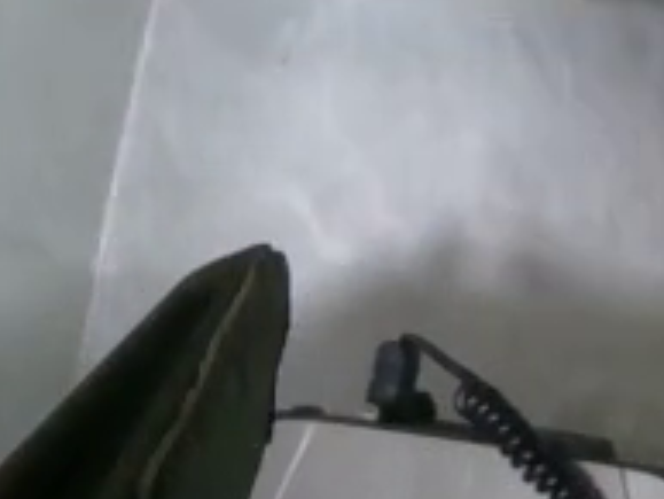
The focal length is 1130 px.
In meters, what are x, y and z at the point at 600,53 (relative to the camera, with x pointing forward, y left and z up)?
(0.817, -0.194, 0.144)

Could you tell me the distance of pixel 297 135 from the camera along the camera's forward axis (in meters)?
0.93

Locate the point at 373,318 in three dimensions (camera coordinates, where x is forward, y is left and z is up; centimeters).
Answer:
(88.3, -3.3, -5.3)

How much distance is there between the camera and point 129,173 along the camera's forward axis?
1005mm

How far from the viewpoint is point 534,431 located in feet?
1.83

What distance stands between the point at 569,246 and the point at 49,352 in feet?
1.47

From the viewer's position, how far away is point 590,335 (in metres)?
0.79

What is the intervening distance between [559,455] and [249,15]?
0.54 meters

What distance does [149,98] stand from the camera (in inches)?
39.46

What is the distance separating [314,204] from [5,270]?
0.24 m

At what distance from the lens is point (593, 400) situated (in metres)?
0.79

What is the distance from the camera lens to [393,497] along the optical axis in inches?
23.38

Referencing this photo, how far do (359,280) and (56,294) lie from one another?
0.26 meters

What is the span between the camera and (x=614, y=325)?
78.6cm

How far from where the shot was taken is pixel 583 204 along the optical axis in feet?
2.66

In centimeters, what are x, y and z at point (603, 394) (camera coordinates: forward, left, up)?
(78.3, -19.0, -10.3)
